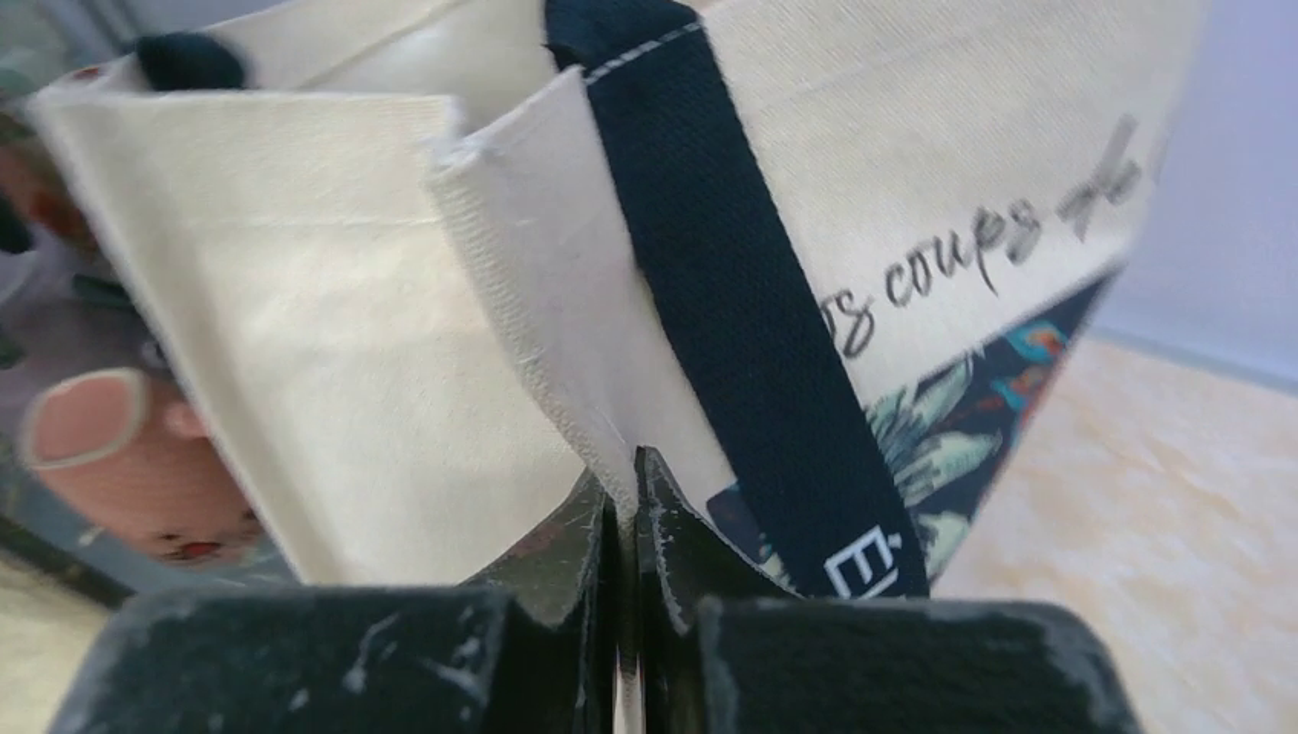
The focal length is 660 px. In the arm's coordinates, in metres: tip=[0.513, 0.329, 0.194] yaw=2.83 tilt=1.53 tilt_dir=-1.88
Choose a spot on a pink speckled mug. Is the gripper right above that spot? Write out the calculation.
Pink speckled mug: pixel (115, 447)
Spot straight below the gripper: (656, 658)
Offset right in the picture ~ -0.200 m
Offset up in the picture ~ 0.053 m
Picture right, in the arm's axes = (cos(yaw), sin(yaw)) = (cos(2.83), sin(2.83)) = (-0.952, 0.307)
Picture up, in the arm's axes = (-sin(yaw), cos(yaw)) = (-0.307, -0.952)
Move = offset right * picture right + offset up * picture up = -0.200 * (-0.952, 0.307) + 0.053 * (-0.307, -0.952) = (0.174, -0.112) m
Goal = tip + move = (0.513, 0.329) + (0.174, -0.112) = (0.687, 0.217) m
Length of the move = sqrt(0.174**2 + (-0.112)**2) = 0.207 m
Lined up (within 0.02 m)? 0.207 >= 0.02, so no
